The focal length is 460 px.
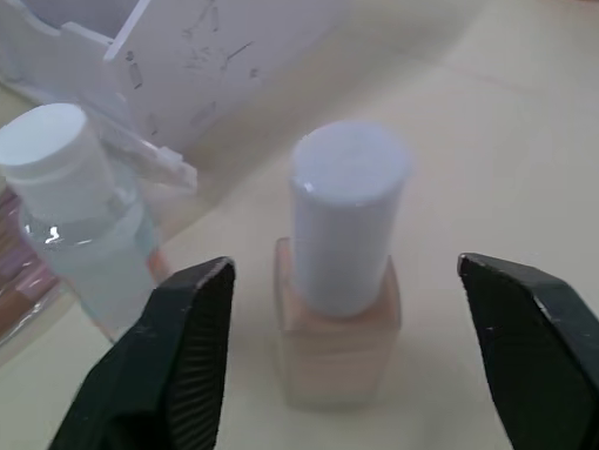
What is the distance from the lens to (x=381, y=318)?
0.115 m

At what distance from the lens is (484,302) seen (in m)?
0.096

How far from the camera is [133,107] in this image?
210 mm

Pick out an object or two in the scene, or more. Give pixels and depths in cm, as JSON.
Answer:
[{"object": "yellowish bottle", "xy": [337, 304], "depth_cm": 11.0}]

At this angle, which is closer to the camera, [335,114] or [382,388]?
[382,388]

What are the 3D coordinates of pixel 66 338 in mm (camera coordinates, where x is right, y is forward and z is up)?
(-91, 180, -44)

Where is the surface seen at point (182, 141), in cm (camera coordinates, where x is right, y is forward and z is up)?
(-6.2, 24.7, 4.4)

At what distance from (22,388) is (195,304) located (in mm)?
131

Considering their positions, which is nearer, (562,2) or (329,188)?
(329,188)

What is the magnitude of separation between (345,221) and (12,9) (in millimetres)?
224

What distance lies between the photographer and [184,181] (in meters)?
0.222

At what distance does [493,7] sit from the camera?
1.059ft

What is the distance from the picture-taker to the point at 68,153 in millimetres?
100

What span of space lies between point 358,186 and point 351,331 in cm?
4.6

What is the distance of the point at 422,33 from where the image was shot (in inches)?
12.01

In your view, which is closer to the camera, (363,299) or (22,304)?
(363,299)

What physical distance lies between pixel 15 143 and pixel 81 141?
14mm

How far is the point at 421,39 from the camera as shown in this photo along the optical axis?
0.988ft
